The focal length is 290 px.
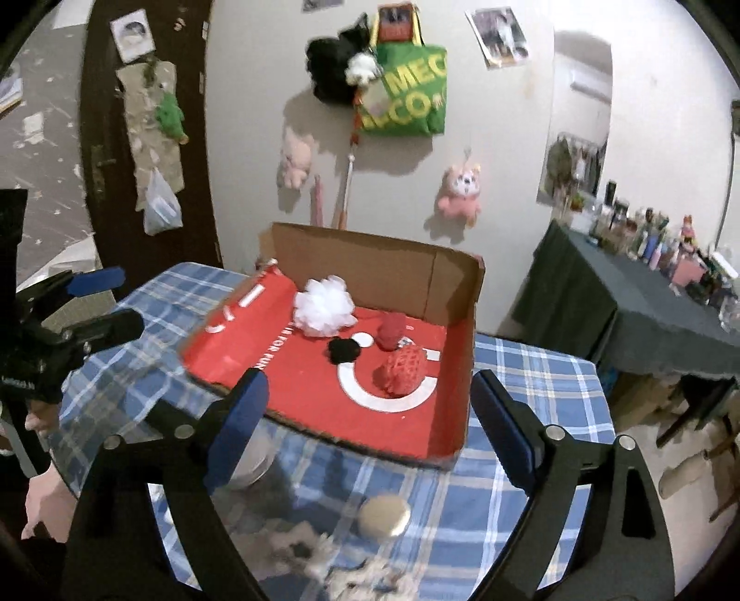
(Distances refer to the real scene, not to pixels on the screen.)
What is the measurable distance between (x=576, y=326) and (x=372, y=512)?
82.1cm

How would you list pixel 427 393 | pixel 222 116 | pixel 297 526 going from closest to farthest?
pixel 297 526 < pixel 427 393 < pixel 222 116

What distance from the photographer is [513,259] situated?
120.2 cm

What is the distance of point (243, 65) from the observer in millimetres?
1023

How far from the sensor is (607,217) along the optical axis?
800 millimetres

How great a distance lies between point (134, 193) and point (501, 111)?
1.68m

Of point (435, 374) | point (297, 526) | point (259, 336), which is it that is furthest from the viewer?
point (259, 336)

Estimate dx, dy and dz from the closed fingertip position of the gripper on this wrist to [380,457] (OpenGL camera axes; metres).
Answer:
(0.013, -0.141, -0.146)

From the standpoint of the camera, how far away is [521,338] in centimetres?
140.1

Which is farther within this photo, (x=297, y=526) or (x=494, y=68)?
(x=494, y=68)

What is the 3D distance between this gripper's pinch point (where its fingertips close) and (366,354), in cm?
29.0

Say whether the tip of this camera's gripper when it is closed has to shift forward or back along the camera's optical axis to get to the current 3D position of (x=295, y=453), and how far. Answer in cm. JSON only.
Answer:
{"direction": "forward", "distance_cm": 14.6}

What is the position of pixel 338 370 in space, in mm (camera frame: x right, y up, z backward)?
(-40, -104, -383)

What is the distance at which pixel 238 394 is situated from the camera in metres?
0.09

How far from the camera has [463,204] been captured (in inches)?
42.00

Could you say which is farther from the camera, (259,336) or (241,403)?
(259,336)

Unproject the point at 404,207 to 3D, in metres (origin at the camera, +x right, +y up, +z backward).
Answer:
(0.166, 0.393, -1.243)

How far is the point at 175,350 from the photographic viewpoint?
0.39m

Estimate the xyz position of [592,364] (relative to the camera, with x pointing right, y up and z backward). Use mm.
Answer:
(401, -125, -382)

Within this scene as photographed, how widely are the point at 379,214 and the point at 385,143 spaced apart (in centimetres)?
33.9

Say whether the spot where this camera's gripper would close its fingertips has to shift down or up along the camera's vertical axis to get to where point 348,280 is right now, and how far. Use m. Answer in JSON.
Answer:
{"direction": "up", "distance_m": 0.061}

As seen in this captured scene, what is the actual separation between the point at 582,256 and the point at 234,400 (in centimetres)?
99.0

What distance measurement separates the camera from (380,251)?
17.34 inches

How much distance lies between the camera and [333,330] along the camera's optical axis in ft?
1.36

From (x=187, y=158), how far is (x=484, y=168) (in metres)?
1.52

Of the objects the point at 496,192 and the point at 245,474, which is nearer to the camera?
the point at 245,474

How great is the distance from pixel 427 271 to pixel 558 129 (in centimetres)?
102.8
